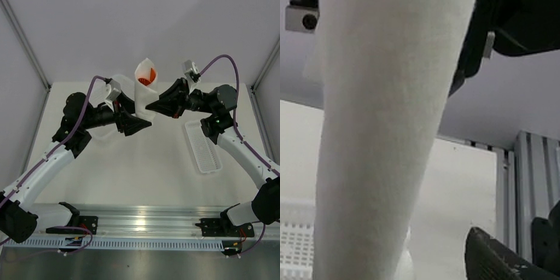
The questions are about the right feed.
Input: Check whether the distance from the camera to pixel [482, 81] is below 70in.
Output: Yes.
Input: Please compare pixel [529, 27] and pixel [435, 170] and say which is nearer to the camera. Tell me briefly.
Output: Pixel [529, 27].
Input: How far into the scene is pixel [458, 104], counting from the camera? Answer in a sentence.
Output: I'd estimate 33.7in.
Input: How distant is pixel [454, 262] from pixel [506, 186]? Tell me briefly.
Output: Around 7.9in, point to point.
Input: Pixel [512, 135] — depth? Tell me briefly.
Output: Somewhere near 34.8in.
